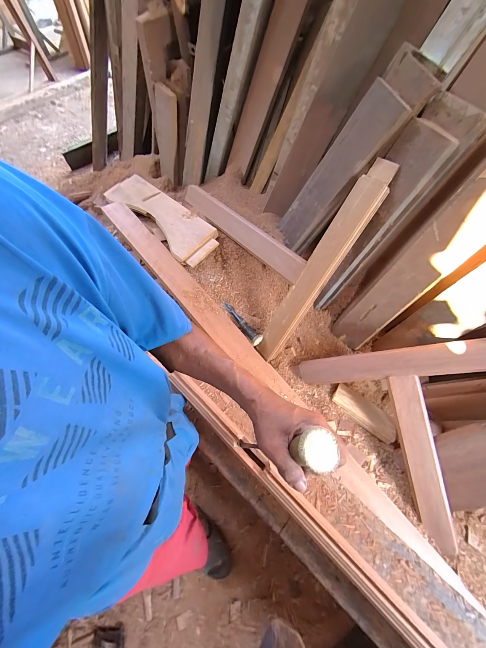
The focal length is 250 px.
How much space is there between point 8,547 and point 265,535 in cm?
111.3

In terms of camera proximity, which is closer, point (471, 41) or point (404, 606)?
point (404, 606)

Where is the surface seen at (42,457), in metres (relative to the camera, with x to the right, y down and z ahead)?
(-0.160, 0.106, 0.203)

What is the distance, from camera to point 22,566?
0.635ft

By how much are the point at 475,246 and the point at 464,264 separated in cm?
4.9

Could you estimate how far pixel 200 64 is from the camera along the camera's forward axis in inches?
35.71

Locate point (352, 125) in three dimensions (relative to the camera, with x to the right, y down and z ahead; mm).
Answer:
(303, -551, 705)

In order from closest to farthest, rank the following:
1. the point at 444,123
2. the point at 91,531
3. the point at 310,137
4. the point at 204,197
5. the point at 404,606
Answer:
the point at 91,531 → the point at 404,606 → the point at 444,123 → the point at 310,137 → the point at 204,197

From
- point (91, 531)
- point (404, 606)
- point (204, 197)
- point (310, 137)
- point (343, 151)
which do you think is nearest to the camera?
point (91, 531)

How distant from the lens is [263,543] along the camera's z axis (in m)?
1.01

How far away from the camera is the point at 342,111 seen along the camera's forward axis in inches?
30.22

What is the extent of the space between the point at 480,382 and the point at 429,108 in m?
0.75

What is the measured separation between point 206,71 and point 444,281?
106.9cm

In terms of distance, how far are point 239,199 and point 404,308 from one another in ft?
2.48

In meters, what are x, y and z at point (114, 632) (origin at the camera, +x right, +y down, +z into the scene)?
(-0.440, 1.061, 0.876)

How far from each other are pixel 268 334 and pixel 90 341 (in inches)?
28.49

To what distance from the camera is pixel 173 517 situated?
46.8 centimetres

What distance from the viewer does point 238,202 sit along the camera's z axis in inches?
42.06

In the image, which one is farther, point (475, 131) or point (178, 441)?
point (475, 131)

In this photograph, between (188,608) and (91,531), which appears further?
(188,608)

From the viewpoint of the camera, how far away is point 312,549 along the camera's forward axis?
0.53 m

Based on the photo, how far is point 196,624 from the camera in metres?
0.89

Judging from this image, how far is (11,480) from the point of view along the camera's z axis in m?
0.19
